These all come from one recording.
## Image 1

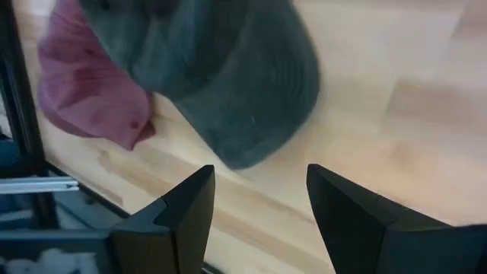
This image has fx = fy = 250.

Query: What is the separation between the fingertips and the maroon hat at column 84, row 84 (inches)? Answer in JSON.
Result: {"value_in": 10.9}
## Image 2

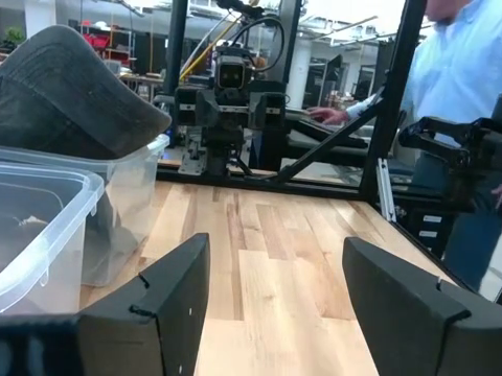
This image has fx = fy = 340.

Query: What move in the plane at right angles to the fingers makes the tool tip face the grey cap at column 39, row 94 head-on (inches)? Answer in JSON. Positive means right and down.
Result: {"right_in": -8.0, "down_in": -1.3}
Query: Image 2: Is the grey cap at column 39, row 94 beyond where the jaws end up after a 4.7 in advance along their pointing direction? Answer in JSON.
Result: {"value": true}
